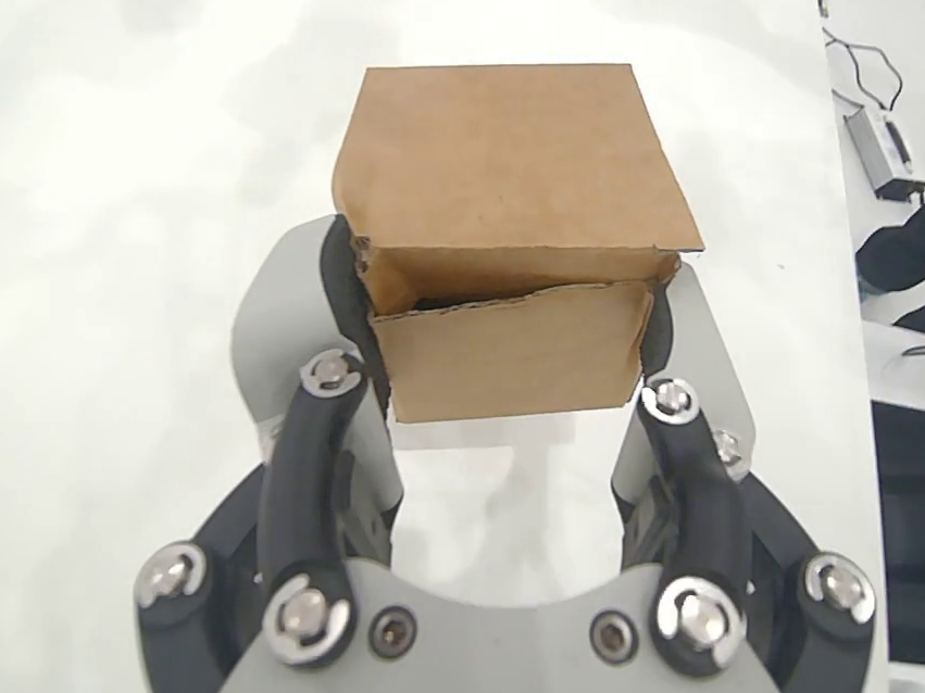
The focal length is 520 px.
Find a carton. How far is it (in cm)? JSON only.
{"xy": [510, 192], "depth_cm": 11.5}
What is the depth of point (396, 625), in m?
0.06
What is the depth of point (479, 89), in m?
0.14
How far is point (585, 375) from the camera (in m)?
0.14
